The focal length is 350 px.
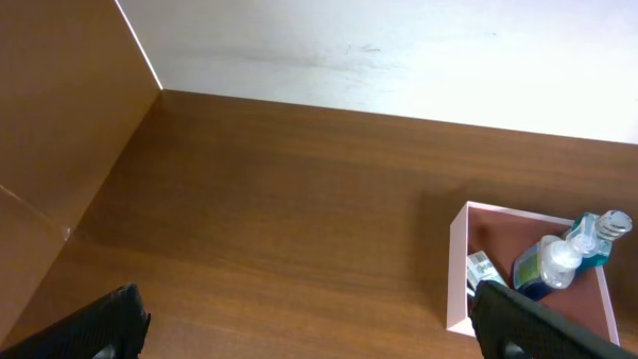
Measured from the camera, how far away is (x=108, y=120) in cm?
72.2

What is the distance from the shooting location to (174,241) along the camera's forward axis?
0.647m

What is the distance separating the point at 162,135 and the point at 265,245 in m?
0.382

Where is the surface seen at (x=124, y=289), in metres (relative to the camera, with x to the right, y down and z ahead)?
(-0.050, 0.028, 0.087)

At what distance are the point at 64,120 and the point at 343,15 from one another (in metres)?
0.542

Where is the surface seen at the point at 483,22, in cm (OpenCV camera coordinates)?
(28.1, -26.8, 58.9)

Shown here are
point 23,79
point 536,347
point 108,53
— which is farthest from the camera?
point 108,53

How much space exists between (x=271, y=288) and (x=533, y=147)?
0.624 meters

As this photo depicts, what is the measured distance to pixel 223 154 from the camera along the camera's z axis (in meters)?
0.761

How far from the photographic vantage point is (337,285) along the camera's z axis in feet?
1.951

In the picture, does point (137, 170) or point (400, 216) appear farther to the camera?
point (137, 170)

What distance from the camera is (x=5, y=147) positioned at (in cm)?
51.7

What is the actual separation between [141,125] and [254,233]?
41.2 centimetres

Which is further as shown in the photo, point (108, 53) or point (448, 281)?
point (108, 53)

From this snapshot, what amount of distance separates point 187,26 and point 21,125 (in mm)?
353

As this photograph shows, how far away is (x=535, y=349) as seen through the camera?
0.071m

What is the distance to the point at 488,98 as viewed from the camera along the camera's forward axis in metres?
0.718

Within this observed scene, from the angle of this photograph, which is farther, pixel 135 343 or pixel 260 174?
pixel 260 174

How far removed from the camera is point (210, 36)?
72.2cm

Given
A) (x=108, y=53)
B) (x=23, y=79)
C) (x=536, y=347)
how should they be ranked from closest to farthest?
(x=536, y=347) → (x=23, y=79) → (x=108, y=53)

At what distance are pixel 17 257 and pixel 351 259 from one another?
56.2 cm

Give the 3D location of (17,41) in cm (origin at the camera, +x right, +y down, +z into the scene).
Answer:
(-46.2, -21.0, 51.5)

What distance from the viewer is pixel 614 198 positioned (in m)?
0.674
